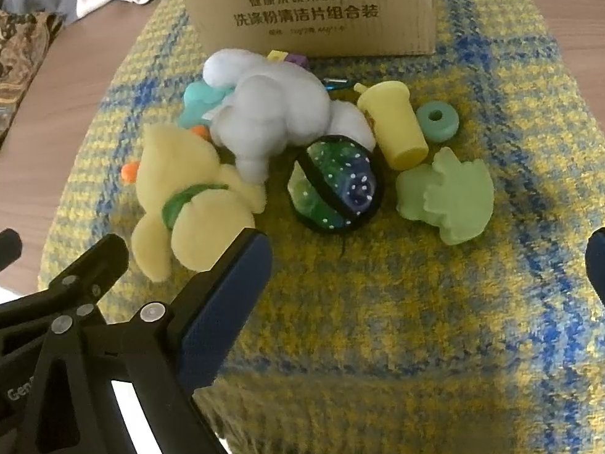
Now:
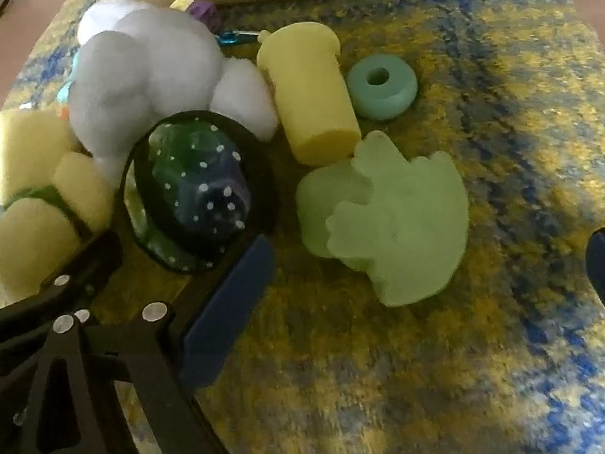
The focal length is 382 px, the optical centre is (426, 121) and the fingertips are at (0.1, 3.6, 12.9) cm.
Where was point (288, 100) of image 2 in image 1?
[384, 130]
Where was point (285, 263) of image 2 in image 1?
[384, 228]
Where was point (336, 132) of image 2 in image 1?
[416, 149]
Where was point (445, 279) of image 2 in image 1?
[480, 231]
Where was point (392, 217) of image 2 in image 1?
[455, 194]
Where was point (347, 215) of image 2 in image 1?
[433, 191]
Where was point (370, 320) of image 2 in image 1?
[438, 257]
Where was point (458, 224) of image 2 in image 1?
[488, 201]
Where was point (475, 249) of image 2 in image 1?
[496, 216]
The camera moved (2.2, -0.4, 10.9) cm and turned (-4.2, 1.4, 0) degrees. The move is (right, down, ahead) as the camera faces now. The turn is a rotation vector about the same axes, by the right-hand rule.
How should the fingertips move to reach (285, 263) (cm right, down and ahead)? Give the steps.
In image 1: (384, 228)
Lens distortion: too large to triangulate
Depth by eye ≈ 13.7 cm
Right of the camera ≈ -5.6 cm
Down from the camera ≈ 5.7 cm
From the fingertips = (right, down, depth) − fingertips = (-5.6, 5.7, 13.7) − (0.1, 3.6, 12.9) = (-5.7, 2.1, 0.8) cm
Between the fingers? no
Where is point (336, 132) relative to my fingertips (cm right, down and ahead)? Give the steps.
In image 1: (416, 149)
Lens distortion: small
Without the rotation = (416, 149) rotated by (4.2, -1.4, 0) degrees = (407, 121)
Parallax in x = 407 − 336 = 71 px
Pixels from centre = 407 − 426 = -19 px
Depth = (focal length × move right − pixels from centre × move ahead) / parallax = (382 × 2.2 − (-19) × 10.9) / 71 = (840.4 − (-207.1)) / 71 = 1047.5 / 71 = 14.8 cm
Right of the camera = (x − centre x) × depth / focal length = (336 − 426) × 14.8 / 382 = -3.5 cm
Down from the camera = (y − centre y) × depth / focal length = (132 − 121) × 14.8 / 382 = 0.4 cm
From the fingertips = (right, down, depth) − fingertips = (-3.5, 0.4, 14.8) − (0.1, 3.6, 12.9) = (-3.6, -3.2, 1.9) cm
Between the fingers? no
